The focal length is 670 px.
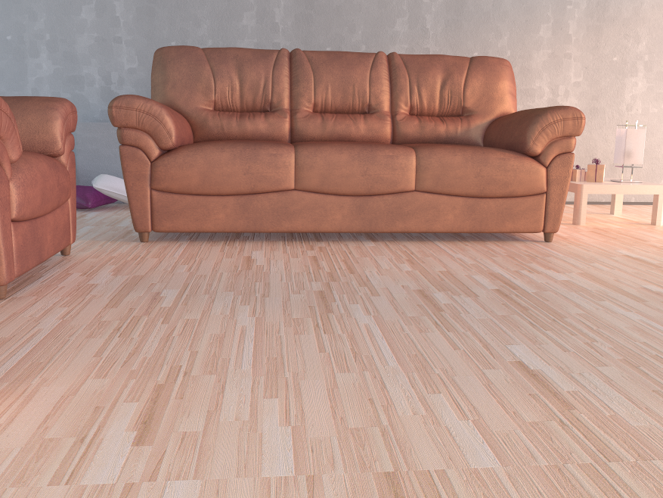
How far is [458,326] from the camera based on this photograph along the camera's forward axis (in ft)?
5.98

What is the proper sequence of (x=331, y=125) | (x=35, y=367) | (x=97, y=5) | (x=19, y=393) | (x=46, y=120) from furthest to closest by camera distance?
(x=97, y=5) > (x=331, y=125) > (x=46, y=120) > (x=35, y=367) > (x=19, y=393)

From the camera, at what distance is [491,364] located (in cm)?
153

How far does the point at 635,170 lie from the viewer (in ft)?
16.4

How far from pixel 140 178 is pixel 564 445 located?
7.61 feet

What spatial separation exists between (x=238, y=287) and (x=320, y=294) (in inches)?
11.4

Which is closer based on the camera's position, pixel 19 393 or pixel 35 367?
pixel 19 393

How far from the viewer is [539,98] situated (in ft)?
15.9

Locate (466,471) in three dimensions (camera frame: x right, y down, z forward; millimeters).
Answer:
(213, 349, 1049)

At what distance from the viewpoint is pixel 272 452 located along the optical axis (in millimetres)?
1108

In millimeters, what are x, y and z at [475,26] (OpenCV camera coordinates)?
(1017, -1571, 4712)

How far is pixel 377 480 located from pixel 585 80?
452 centimetres

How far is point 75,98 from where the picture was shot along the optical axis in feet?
15.0

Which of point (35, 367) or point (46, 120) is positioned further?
point (46, 120)

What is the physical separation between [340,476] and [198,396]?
1.36ft

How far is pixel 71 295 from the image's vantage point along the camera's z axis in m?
2.11

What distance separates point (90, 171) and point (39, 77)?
2.35ft

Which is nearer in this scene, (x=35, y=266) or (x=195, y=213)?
(x=35, y=266)

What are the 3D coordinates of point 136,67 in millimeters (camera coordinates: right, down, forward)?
(-1314, -1221, 4562)

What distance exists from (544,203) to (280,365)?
6.80ft

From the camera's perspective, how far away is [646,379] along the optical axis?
1.45m

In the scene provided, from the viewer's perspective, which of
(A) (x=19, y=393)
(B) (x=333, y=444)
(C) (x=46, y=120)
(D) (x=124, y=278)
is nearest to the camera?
(B) (x=333, y=444)

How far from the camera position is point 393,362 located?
1539 millimetres
